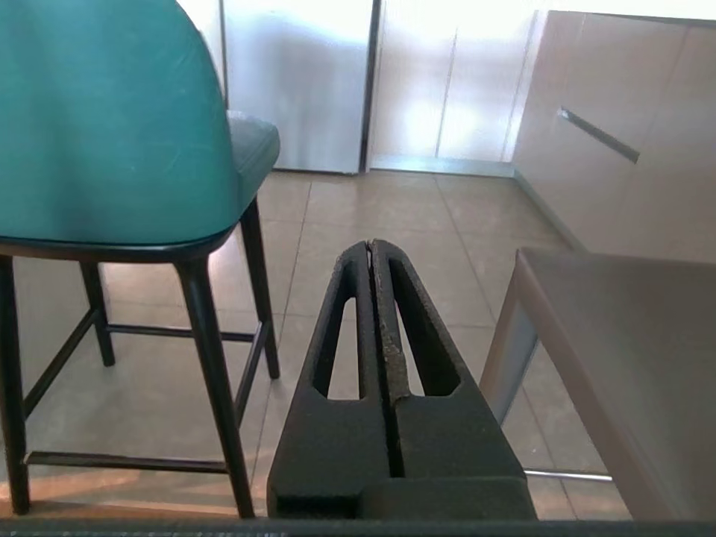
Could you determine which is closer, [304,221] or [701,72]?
[701,72]

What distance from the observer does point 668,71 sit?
1255 mm

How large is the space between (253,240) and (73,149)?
45.3 centimetres

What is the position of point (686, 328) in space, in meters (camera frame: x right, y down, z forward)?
(0.292, 0.054, 0.438)

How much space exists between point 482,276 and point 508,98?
103.3 cm

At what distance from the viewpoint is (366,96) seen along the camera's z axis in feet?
6.944

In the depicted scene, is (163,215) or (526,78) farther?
(526,78)

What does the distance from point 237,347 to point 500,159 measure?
1695 millimetres

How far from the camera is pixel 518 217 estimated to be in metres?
2.027

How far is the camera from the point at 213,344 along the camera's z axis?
2.184ft

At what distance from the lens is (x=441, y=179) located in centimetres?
234.1

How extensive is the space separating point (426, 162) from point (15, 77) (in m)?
2.109

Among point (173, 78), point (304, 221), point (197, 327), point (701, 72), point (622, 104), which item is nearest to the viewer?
point (173, 78)

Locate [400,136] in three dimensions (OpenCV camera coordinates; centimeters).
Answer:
(20.5, -63.3, 230.9)

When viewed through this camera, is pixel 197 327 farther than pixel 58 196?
Yes

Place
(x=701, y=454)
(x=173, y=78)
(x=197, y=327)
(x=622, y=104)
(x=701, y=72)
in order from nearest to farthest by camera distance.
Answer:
(x=701, y=454)
(x=173, y=78)
(x=197, y=327)
(x=701, y=72)
(x=622, y=104)

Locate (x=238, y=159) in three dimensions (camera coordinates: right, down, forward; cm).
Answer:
(-15.4, -14.0, 60.9)

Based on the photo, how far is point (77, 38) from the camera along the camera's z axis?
1.259 feet

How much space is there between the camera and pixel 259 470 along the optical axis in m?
0.920

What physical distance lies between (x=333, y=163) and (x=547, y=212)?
38.28 inches

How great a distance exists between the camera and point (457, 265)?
5.507 ft

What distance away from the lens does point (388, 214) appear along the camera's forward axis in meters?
1.988

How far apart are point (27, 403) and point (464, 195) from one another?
184.9cm
